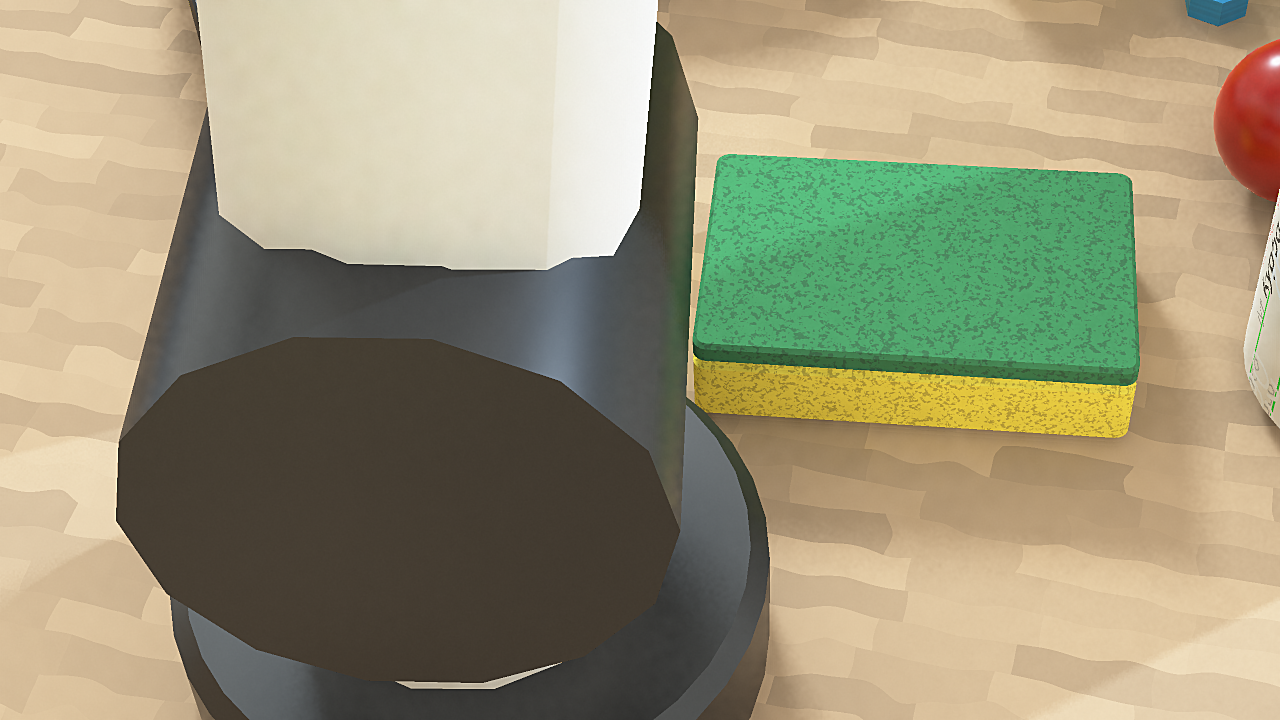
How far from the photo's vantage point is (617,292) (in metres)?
0.378

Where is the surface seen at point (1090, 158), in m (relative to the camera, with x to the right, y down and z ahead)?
(0.120, -0.054, 0.594)

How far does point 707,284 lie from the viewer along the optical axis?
53.3 cm

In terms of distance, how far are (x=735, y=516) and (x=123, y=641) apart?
14.2cm

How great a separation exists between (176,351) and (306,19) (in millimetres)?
68

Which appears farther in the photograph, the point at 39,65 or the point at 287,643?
the point at 39,65

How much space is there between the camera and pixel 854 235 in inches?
21.34

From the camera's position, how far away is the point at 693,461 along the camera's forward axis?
48.4 centimetres

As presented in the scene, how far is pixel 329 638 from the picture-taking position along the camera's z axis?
40.8 centimetres

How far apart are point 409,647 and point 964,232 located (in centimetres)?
19.7

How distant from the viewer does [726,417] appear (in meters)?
0.538

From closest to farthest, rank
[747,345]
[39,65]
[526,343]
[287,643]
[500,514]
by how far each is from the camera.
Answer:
[526,343], [500,514], [287,643], [747,345], [39,65]

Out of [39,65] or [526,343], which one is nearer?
[526,343]

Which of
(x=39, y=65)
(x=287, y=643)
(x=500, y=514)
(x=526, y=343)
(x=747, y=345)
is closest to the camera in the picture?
(x=526, y=343)

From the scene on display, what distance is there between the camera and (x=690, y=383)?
0.546m

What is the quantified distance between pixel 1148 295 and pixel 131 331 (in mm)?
256

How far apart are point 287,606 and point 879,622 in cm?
15.1

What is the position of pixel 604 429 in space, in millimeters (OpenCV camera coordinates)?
(-6, 11, 361)

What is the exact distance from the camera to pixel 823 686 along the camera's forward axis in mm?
486

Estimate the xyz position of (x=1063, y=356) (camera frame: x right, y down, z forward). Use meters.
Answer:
(0.097, -0.001, 0.513)

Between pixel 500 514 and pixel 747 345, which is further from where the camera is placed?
pixel 747 345

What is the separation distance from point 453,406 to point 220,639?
0.125m

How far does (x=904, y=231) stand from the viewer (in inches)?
21.35
